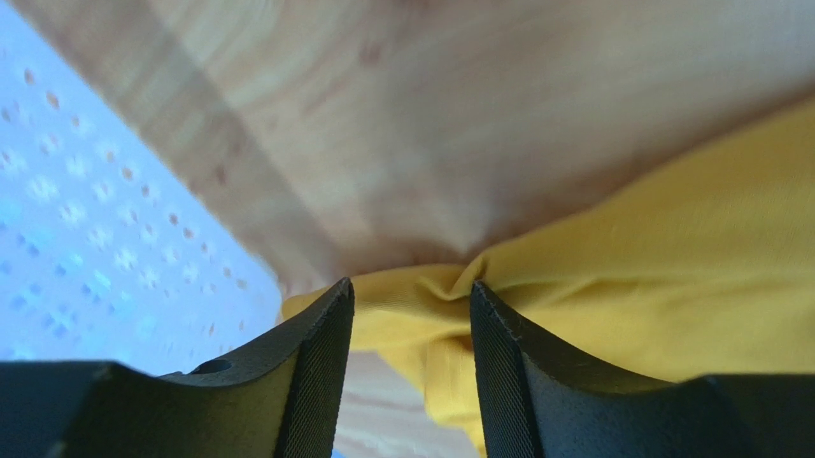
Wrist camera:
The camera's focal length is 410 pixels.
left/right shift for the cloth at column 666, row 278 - Right 7.2 centimetres
